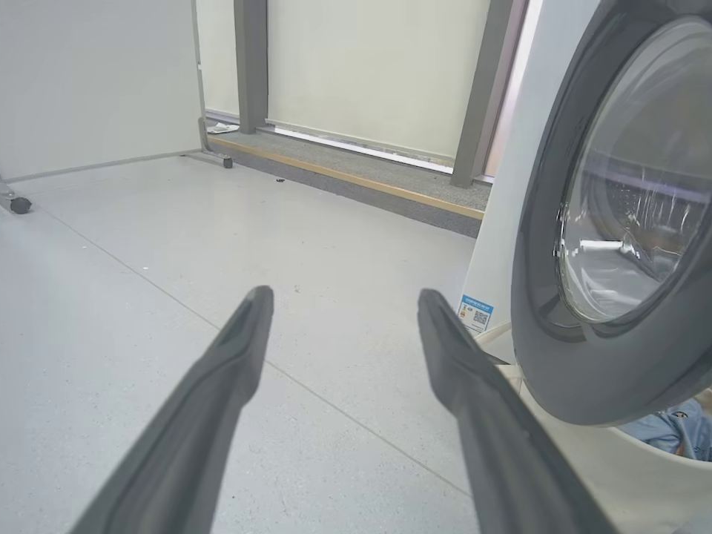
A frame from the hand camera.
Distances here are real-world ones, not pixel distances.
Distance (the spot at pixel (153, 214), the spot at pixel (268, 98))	97 centimeters
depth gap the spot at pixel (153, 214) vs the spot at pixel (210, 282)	29 centimeters
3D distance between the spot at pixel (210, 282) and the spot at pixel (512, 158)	72 centimeters
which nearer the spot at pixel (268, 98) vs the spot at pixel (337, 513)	the spot at pixel (337, 513)
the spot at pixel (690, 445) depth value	40 centimeters
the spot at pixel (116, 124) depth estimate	135 centimeters
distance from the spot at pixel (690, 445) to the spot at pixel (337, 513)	43 centimeters
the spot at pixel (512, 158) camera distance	57 centimeters
